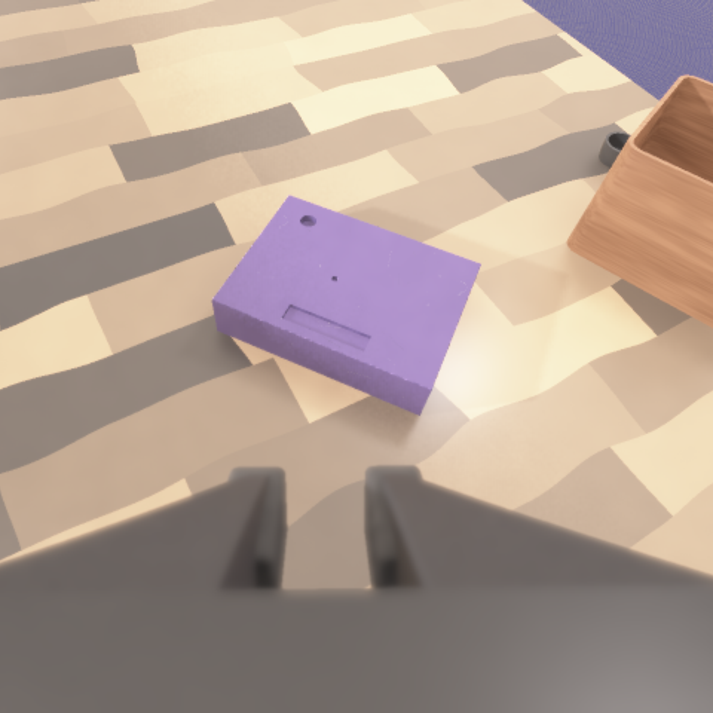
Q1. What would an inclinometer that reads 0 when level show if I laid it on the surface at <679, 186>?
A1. 90 degrees

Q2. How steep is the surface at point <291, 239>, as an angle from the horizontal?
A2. 0 degrees

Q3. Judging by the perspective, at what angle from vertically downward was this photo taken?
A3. 33 degrees

